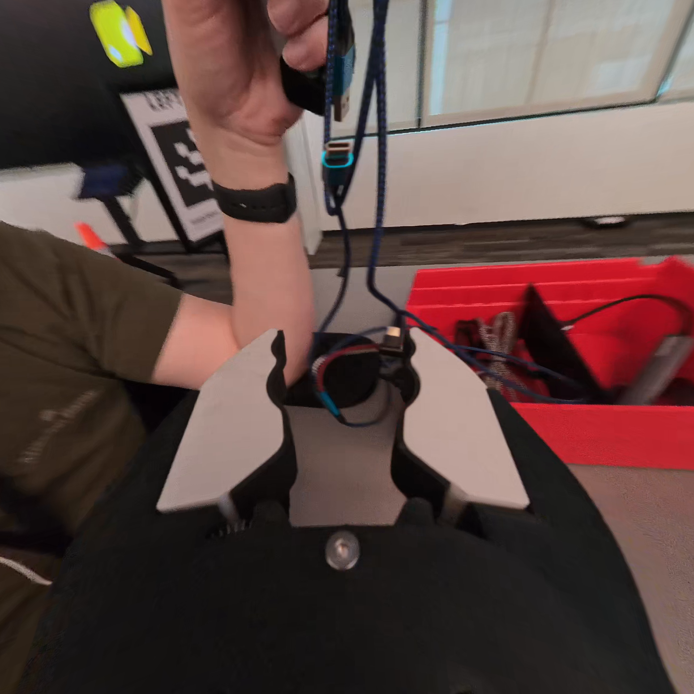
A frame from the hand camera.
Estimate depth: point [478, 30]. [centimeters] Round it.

189

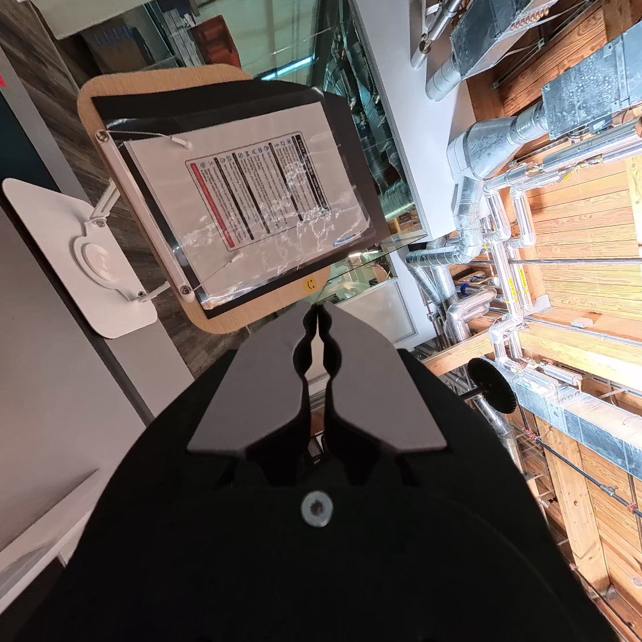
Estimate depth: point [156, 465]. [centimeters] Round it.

6

